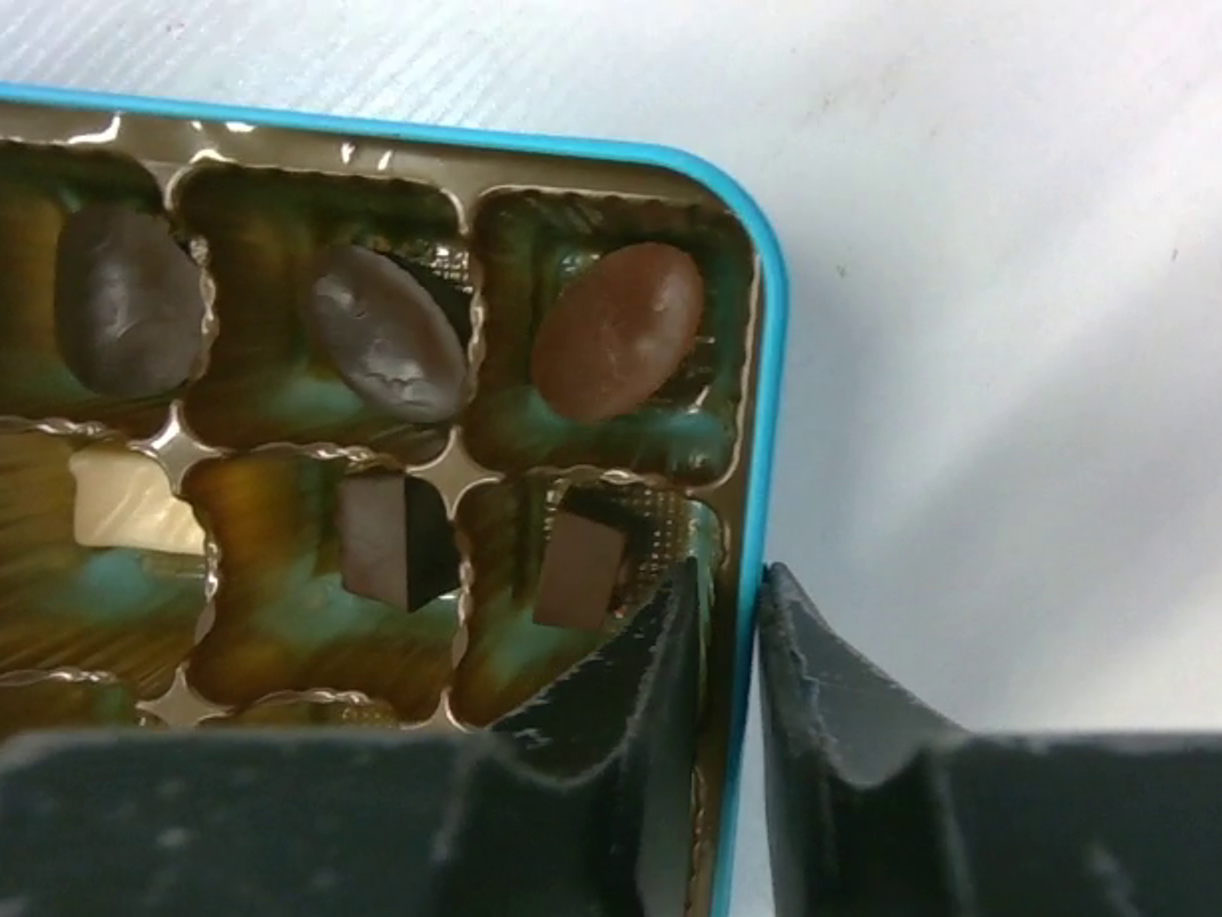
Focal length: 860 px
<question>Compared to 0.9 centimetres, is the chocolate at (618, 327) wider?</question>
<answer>yes</answer>
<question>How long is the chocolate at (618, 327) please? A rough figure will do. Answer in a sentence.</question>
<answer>The longest measurement of the chocolate at (618, 327) is around 3 centimetres.</answer>
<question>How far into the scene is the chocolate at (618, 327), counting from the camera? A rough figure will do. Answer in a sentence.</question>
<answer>The estimated depth of the chocolate at (618, 327) from the camera is 14 centimetres.</answer>
